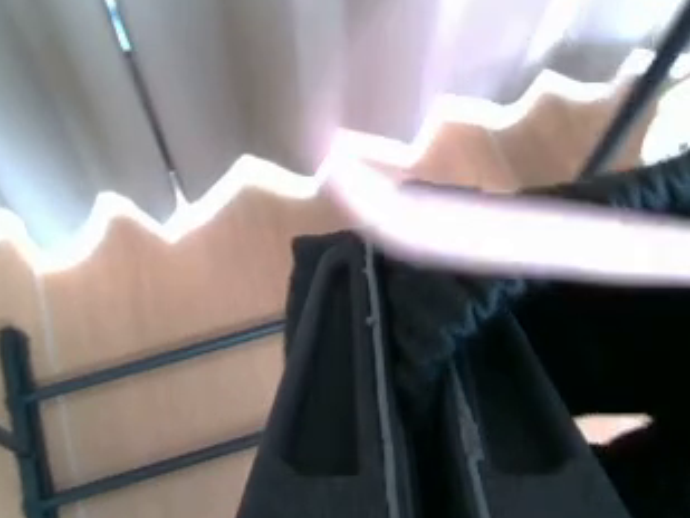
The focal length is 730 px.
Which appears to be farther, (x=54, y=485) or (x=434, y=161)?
(x=434, y=161)

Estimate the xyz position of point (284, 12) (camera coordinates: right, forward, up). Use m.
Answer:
(-0.085, 1.038, 0.347)

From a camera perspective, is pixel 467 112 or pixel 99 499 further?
pixel 467 112

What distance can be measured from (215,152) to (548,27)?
23.94 inches

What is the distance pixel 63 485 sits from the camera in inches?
42.97

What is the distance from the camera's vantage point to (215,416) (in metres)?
1.149

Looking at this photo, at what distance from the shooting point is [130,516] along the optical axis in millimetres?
1077

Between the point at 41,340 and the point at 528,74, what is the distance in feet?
3.218

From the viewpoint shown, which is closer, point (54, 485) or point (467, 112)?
point (54, 485)

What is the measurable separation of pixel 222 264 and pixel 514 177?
0.562m

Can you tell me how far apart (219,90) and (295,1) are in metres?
0.193

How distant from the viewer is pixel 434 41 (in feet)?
3.871

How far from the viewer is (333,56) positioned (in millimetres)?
1156

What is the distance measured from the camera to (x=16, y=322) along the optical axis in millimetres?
1215

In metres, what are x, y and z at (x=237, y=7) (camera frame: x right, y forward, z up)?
(-0.147, 1.011, 0.345)

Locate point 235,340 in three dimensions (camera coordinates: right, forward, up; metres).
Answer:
(-0.181, 1.201, -0.136)

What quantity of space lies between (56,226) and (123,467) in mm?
439

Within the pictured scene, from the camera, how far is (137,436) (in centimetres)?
113.0

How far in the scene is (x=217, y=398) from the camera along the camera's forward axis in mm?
1163

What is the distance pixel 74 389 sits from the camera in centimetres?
115.4

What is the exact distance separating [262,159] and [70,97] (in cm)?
39.1
